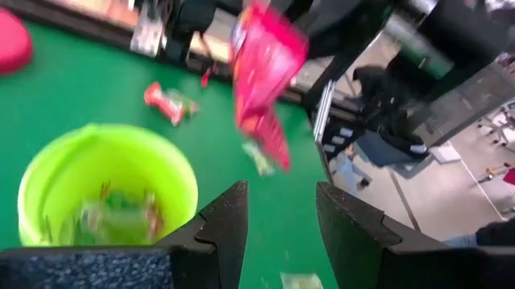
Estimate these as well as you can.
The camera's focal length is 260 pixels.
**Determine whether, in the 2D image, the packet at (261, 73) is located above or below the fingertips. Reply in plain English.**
The packet at (261, 73) appears above the fingertips in the 2D image.

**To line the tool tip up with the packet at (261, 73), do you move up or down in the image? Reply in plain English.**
I'd say up.

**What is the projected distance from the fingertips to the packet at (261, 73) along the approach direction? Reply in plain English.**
Approximately 2.2 cm.

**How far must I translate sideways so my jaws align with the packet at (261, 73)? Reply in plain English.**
Best guess: 0.9 cm to the left.

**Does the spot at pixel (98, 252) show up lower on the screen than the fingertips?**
Yes.

